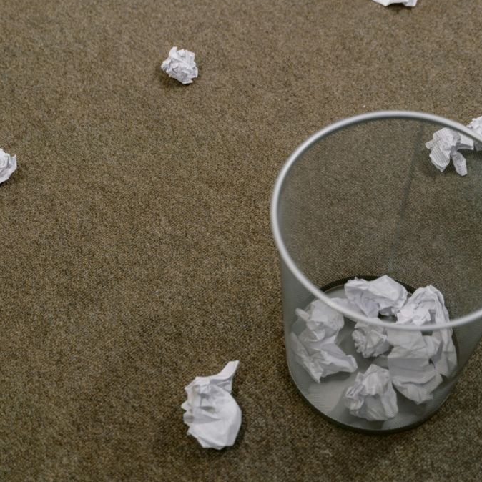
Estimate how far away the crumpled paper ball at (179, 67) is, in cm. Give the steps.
Edge pixels: (166, 59), (197, 76)
True span ~ 7.0 cm
Apparent span = sqrt((197 - 166)**2 + (76 - 59)**2) = 35 px
Focal length ~ 650 px
Distance = focal length * true span / apparent span = 650 * 7.0 / 35 = 130.0 cm
